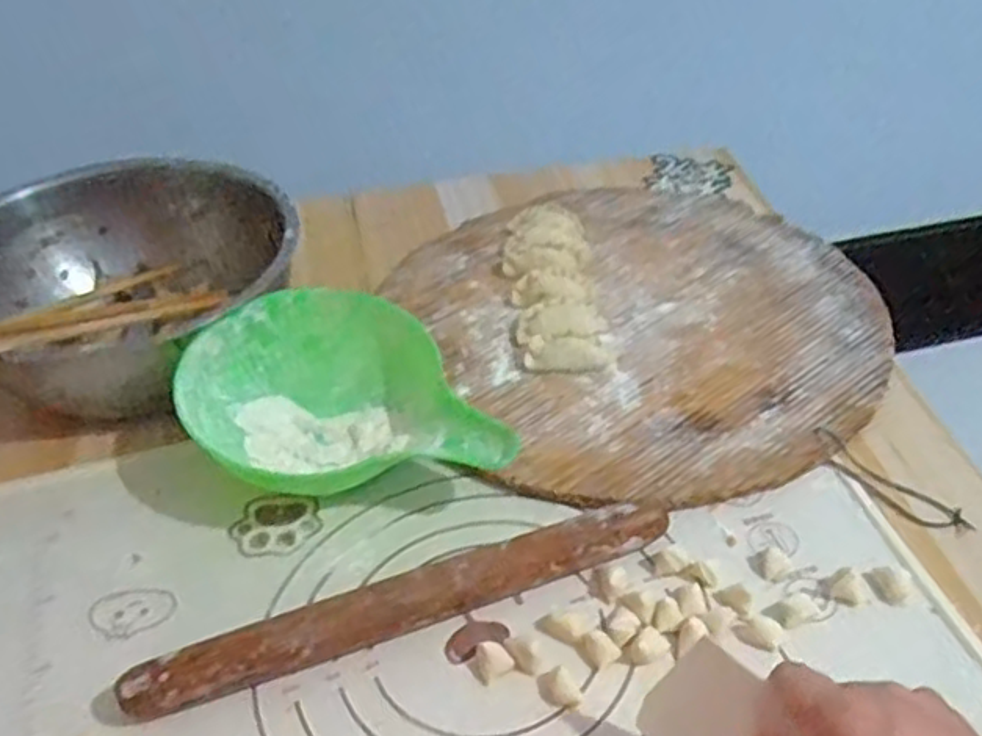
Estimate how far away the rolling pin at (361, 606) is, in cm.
45.7
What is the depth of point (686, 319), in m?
0.626
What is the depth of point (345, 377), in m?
0.500
